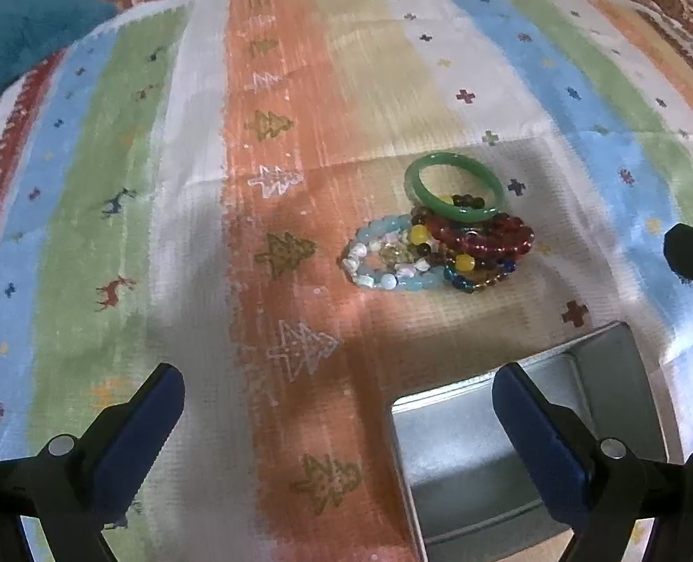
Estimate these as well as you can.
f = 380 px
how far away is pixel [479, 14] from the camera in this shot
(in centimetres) 40.3 cm
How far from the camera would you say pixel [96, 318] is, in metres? 0.238 m
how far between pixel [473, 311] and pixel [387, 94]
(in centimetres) 21.9 cm
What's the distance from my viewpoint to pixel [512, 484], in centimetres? 19.0 cm
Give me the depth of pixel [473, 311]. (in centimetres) 24.1 cm
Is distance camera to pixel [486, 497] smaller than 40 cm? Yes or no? Yes
